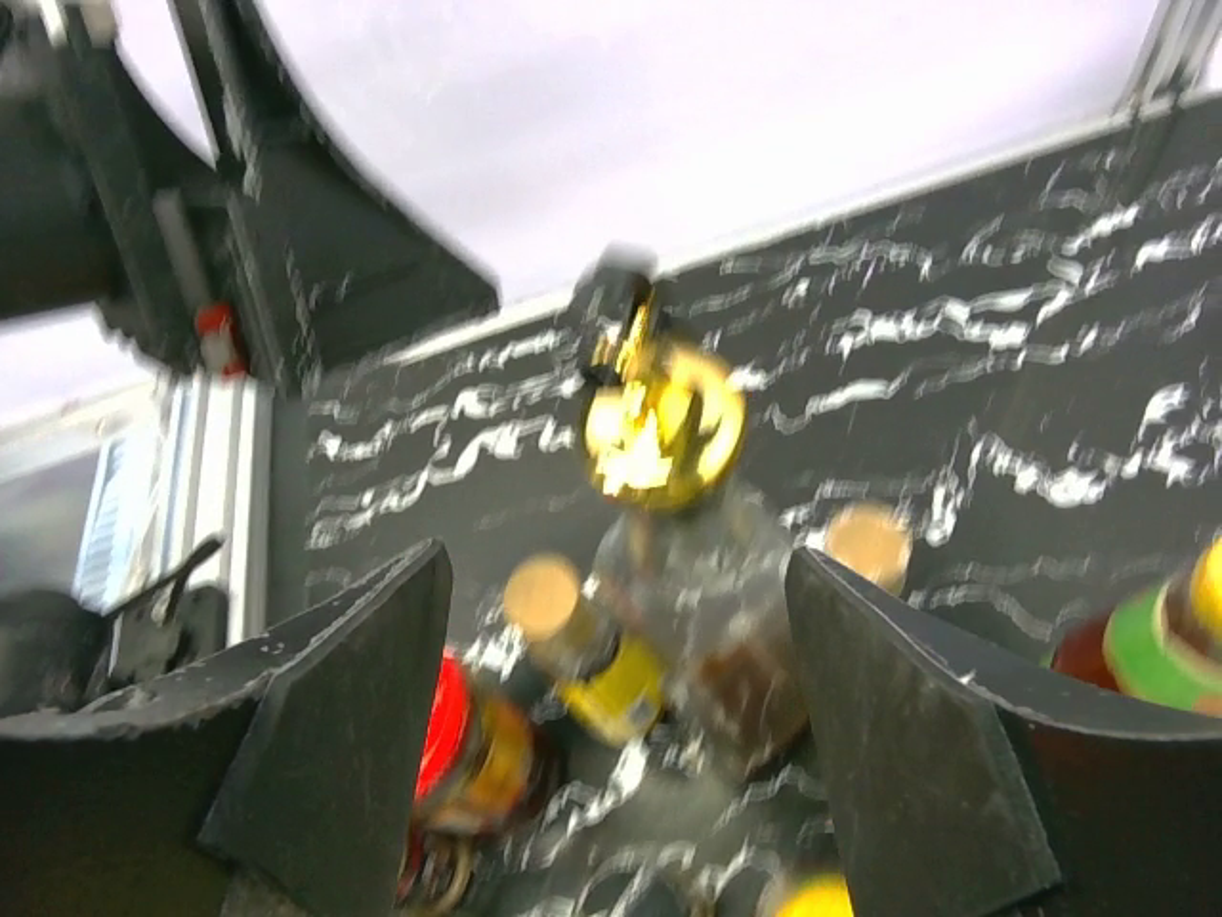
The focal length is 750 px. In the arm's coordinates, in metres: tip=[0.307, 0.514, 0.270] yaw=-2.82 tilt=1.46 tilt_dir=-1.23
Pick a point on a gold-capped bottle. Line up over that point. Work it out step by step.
Gold-capped bottle: pixel (646, 415)
Going straight down, the gripper lands at: (720, 796)
Gap right in the picture ~ 0.010 m (measured in the arm's xy plane; from this camera angle, the point appears left of the landing spot)
Gap up in the picture ~ 0.019 m
Picture right, in the arm's axes = (cos(yaw), sin(yaw)) = (cos(-2.82), sin(-2.82)) = (-0.949, -0.316)
Picture up, in the arm's axes = (-sin(yaw), cos(yaw)) = (0.316, -0.949)
Move = gap right * picture right + gap up * picture up = 0.010 * (-0.949, -0.316) + 0.019 * (0.316, -0.949) = (-0.003, -0.021) m
Goal = tip + move = (0.307, 0.514) + (-0.003, -0.021) = (0.304, 0.493) m
Distance to move = sqrt((-0.003)**2 + (-0.021)**2) = 0.021 m
Already lined up (within 0.02 m)? 0.021 >= 0.02, so no
